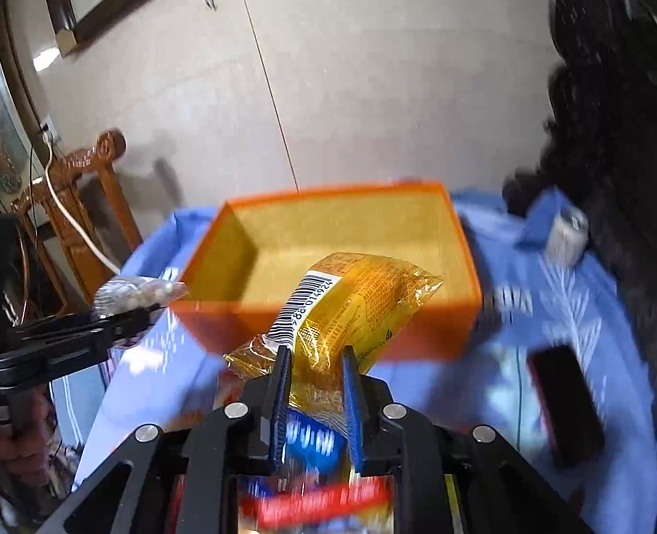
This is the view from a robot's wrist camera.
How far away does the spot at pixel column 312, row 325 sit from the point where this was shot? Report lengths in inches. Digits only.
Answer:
4.6
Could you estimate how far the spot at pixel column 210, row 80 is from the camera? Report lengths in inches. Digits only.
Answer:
16.5
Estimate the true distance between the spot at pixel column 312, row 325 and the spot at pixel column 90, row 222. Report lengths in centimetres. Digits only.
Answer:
70.4
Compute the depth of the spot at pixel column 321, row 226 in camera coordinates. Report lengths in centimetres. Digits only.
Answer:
46.7
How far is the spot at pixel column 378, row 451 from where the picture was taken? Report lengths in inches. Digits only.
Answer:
2.4
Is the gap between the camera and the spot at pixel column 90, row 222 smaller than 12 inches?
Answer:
No
